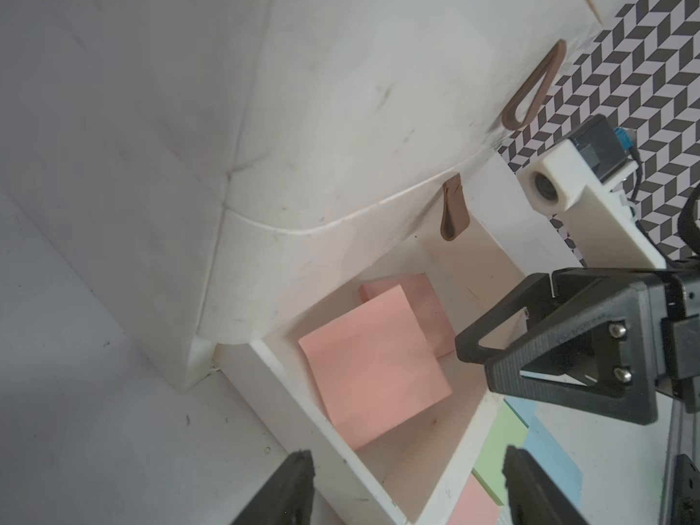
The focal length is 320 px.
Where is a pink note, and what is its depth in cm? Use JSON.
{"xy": [378, 376], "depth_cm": 23.3}
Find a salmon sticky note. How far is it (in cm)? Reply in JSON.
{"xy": [472, 521], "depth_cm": 24.4}
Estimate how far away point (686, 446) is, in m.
0.458
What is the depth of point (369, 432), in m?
0.221
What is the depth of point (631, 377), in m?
0.154
